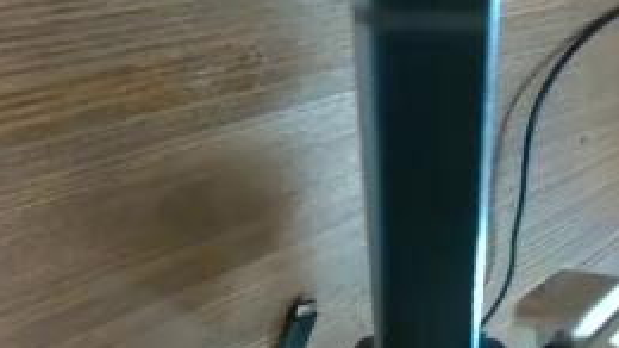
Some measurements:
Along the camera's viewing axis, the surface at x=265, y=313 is 0.305 m out.
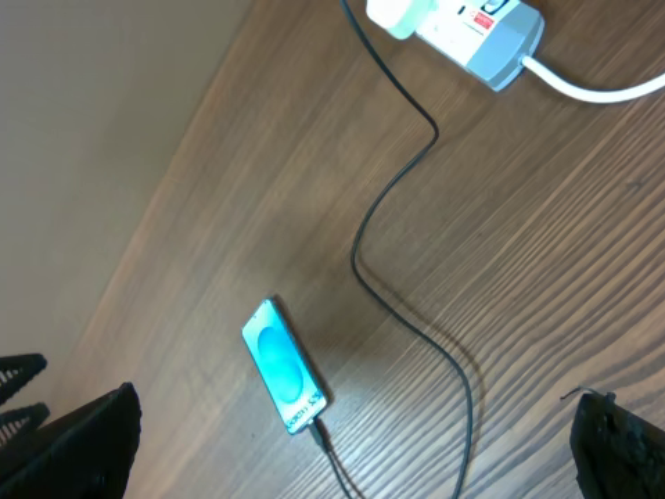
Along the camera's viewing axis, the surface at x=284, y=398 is 0.497 m out.
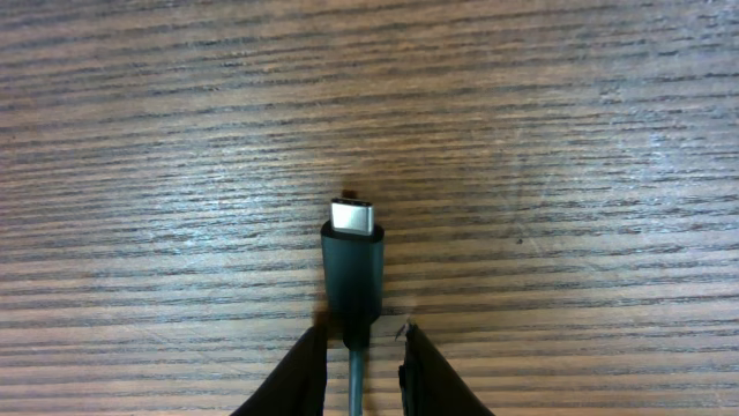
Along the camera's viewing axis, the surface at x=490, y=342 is 0.095 m out.
